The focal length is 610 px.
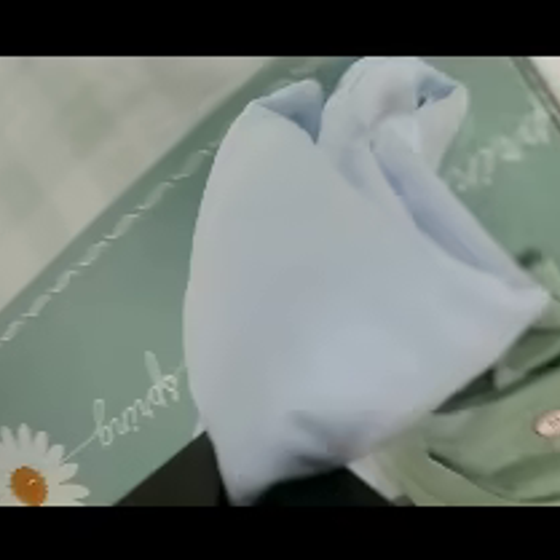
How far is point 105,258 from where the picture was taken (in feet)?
1.557

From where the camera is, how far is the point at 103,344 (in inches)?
19.23

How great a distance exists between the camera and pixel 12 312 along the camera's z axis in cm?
50.7

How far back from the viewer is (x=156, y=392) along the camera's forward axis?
47.9 centimetres

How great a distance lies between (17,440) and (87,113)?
0.941 ft

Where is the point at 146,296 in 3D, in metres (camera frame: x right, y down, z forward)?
(-0.104, 0.012, 0.470)

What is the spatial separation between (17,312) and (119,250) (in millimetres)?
115

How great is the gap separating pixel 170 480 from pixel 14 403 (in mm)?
431

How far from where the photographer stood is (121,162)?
45.7 centimetres

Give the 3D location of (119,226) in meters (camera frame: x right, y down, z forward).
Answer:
(-0.123, -0.041, 0.467)

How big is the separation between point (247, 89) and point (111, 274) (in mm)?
174

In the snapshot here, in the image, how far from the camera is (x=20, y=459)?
1.723 ft

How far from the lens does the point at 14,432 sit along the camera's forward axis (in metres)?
0.523

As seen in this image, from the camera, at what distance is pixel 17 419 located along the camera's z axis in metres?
0.520

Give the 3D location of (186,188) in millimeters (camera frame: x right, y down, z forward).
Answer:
(-68, -66, 446)

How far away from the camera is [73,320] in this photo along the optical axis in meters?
0.492

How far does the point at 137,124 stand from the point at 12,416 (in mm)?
277

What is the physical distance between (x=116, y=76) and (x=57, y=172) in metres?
0.088
